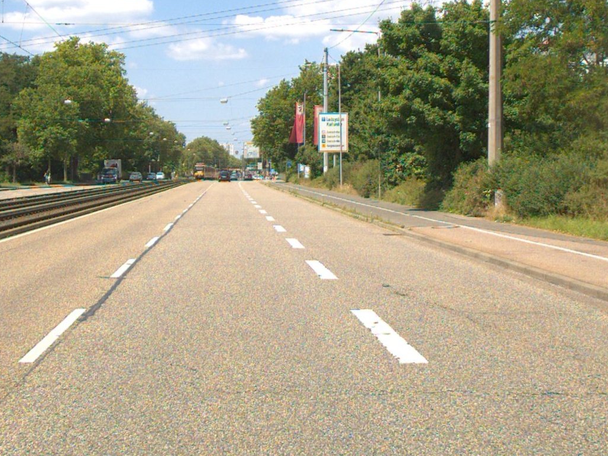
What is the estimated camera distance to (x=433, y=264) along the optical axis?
1654cm

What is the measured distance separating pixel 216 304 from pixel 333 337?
2.41 meters

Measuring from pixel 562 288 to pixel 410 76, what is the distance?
2193 cm

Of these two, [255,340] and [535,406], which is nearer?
[535,406]

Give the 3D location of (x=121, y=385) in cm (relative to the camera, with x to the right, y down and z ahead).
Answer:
(-133, 109, 697)

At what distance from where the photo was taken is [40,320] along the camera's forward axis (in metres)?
9.73

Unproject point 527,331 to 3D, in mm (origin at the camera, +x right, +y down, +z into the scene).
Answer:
(2194, 962, 9531)

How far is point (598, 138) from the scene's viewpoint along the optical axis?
26458mm

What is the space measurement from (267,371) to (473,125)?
2763 cm

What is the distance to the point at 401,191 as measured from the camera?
44017 mm

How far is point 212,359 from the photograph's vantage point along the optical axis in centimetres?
786

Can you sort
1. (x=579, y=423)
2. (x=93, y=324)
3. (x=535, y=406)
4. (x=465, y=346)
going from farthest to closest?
(x=93, y=324) > (x=465, y=346) > (x=535, y=406) > (x=579, y=423)

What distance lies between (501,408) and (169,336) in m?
3.61

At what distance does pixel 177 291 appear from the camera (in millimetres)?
12239

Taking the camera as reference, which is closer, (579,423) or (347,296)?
(579,423)

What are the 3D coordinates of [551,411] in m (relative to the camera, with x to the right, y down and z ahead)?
(1.61, 1.14, 6.35)

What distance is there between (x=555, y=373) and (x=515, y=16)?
71.9ft

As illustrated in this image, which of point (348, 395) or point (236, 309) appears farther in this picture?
point (236, 309)

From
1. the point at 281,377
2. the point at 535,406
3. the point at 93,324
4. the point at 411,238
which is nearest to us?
the point at 535,406

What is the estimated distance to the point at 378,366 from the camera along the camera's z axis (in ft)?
25.4

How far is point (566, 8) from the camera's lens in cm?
2884

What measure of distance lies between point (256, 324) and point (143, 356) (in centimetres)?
197

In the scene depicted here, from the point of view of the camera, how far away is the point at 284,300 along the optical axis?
11.4m
